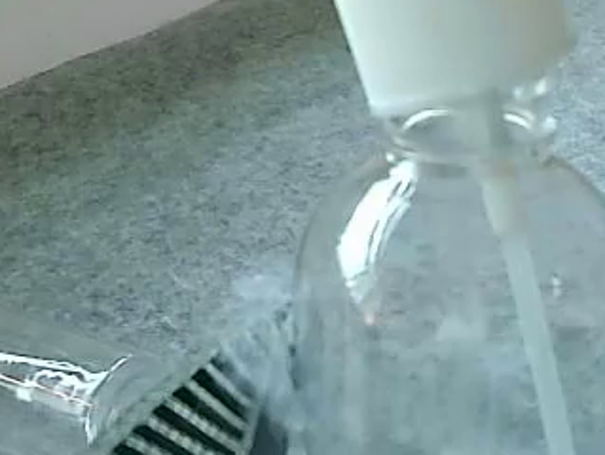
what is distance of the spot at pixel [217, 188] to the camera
About 40.5 centimetres

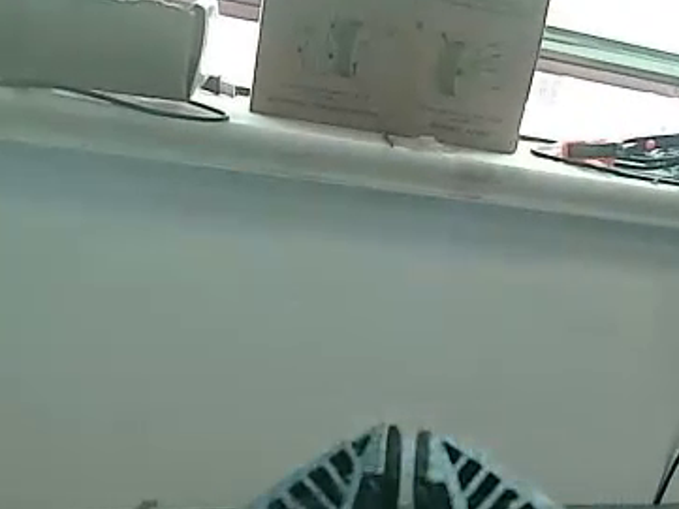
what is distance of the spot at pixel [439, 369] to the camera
About 55.9 centimetres

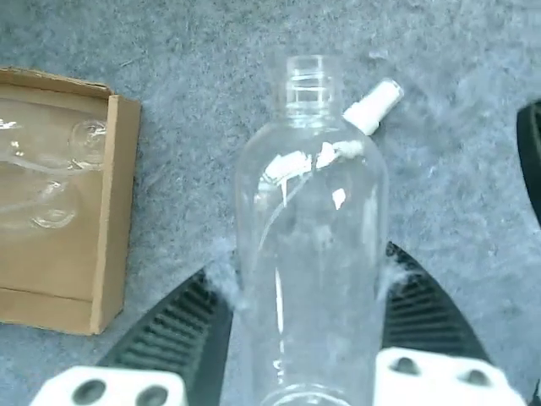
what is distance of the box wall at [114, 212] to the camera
About 24.1 centimetres

